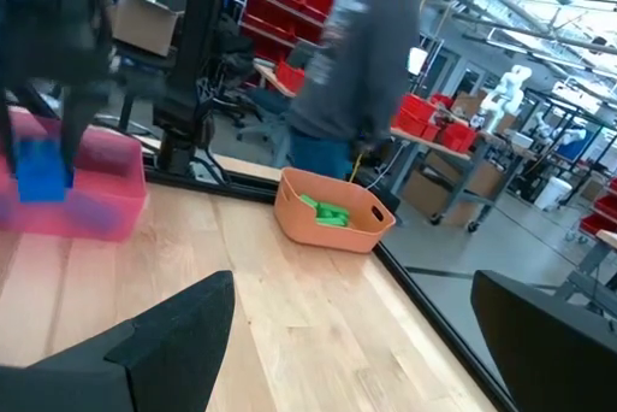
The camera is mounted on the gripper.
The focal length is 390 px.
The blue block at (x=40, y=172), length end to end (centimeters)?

5.4 centimeters

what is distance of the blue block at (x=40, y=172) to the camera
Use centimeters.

33.1 centimeters

